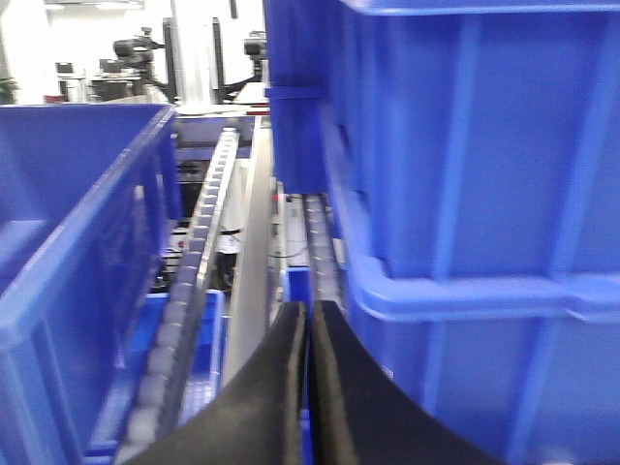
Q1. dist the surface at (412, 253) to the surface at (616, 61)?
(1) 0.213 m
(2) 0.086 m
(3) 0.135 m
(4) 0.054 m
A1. (3) 0.135 m

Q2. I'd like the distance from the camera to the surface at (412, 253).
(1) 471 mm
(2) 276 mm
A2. (2) 276 mm

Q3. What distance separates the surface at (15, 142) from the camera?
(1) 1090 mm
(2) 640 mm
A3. (2) 640 mm

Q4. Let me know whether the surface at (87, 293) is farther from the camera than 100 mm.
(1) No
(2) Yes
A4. (2) Yes

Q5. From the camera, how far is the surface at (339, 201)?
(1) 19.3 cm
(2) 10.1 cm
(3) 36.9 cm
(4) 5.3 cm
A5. (3) 36.9 cm

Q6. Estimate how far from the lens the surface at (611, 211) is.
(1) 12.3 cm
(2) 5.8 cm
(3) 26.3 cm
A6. (3) 26.3 cm

